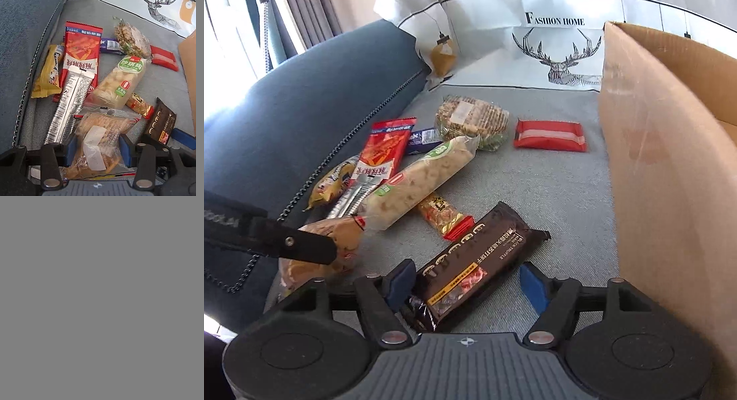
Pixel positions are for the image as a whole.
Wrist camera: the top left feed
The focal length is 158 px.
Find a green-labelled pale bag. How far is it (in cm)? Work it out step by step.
Location: (120, 83)
Opposite edges: (108, 74), (131, 95)
Apparent size = sqrt((131 - 108)^2 + (95 - 74)^2) = 31 px
Actual size: about 4.6 cm
Depth = focal length * actual size / apparent size = 158 * 4.6 / 31 = 23.4 cm
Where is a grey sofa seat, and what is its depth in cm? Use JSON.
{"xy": [163, 84], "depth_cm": 29.5}
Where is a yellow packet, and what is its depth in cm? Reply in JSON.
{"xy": [48, 76], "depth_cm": 18.5}
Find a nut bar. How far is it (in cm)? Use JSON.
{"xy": [130, 40], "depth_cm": 25.6}
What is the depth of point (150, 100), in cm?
26.7
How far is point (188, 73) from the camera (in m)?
0.325
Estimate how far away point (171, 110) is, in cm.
27.4
